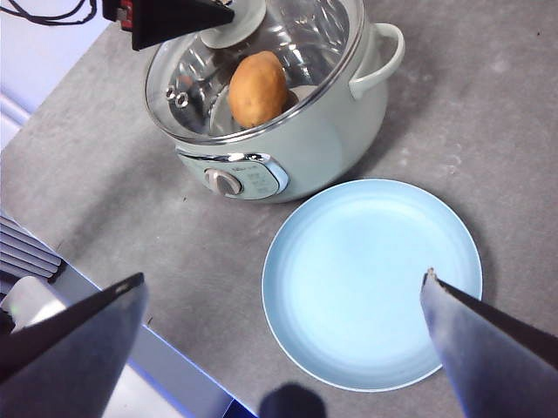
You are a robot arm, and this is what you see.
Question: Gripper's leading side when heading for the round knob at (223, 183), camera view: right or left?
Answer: Left

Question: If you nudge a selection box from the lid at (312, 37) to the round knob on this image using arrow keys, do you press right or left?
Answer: Left

